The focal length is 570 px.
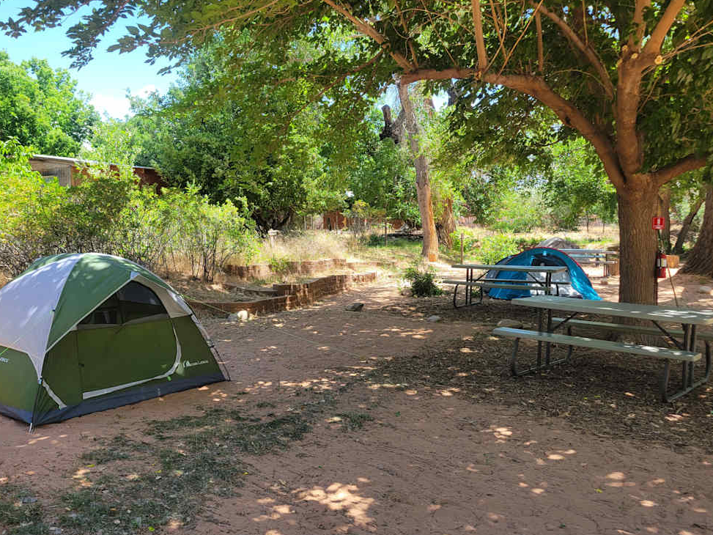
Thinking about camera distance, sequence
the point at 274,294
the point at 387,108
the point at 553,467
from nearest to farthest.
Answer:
the point at 553,467, the point at 274,294, the point at 387,108

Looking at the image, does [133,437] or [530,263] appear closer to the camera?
[133,437]

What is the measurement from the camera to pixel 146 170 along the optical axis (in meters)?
22.7

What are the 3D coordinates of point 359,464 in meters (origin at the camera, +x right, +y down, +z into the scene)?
(0.02, 1.59, 4.54)

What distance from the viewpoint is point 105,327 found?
5.77 m

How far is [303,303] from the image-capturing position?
12.6m

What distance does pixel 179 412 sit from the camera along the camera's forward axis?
5709 mm

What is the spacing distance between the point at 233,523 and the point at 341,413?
91.7 inches

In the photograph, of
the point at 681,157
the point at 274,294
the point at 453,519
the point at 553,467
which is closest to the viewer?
the point at 453,519

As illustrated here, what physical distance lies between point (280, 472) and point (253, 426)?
104 cm

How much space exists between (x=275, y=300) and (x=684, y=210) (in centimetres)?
4167

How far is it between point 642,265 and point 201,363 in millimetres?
6017

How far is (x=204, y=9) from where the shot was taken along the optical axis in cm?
596

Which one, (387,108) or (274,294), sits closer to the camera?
(274,294)

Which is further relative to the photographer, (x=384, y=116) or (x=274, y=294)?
(x=384, y=116)

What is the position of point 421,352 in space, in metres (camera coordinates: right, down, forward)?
(0.95, 1.26, 8.36)

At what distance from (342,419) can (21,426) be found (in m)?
2.99

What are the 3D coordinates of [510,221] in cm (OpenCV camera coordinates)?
(854, -252, 3251)

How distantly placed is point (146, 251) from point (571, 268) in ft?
29.0

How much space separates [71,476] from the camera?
403cm

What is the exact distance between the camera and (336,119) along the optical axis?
981cm

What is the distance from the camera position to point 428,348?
28.3ft

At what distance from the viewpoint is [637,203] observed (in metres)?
7.86
